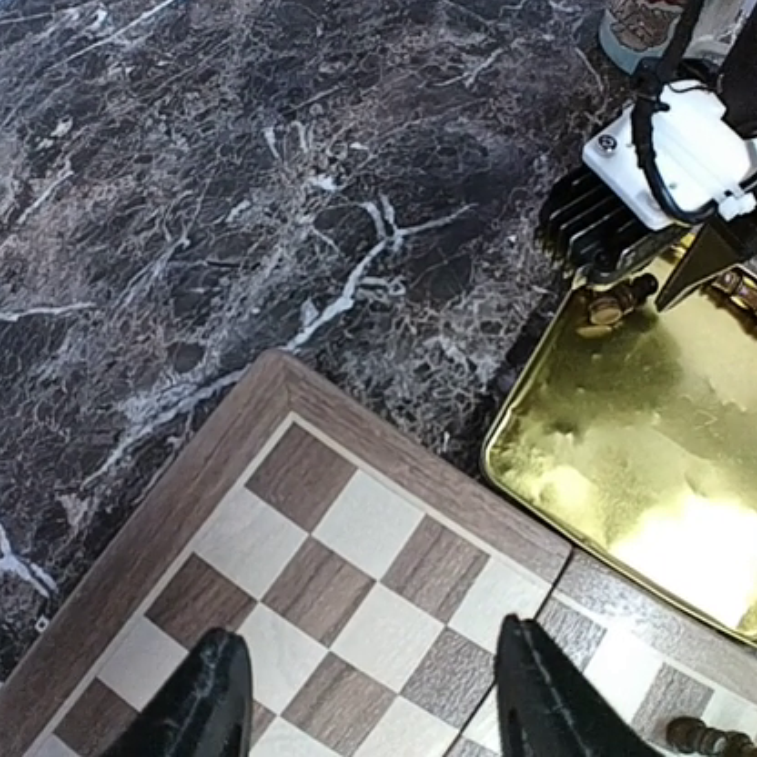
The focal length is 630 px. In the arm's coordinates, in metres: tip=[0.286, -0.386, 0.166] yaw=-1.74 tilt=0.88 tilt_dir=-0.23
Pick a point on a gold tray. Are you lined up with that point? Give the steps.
Gold tray: at (656, 439)
Going straight down, the gripper lands at: (348, 632)
Gap right in the image ≈ 0.143 m
Gap up in the image ≈ 0.076 m
Image right, in the arm's axes = (cos(yaw), sin(yaw)) = (cos(-1.74), sin(-1.74)) = (-0.168, -0.986)
Image up, in the arm's axes = (-sin(yaw), cos(yaw)) = (0.986, -0.168)
Move = gap right × image right + gap up × image up = 0.143 × (-0.168, -0.986) + 0.076 × (0.986, -0.168) = (0.051, -0.154) m
Target = tip + move = (0.286, -0.386) + (0.051, -0.154) = (0.337, -0.540) m
Distance to move = √(0.051² + (-0.154)²) = 0.162 m
Lined up (within 0.02 m)? 0.162 ≥ 0.02, so no
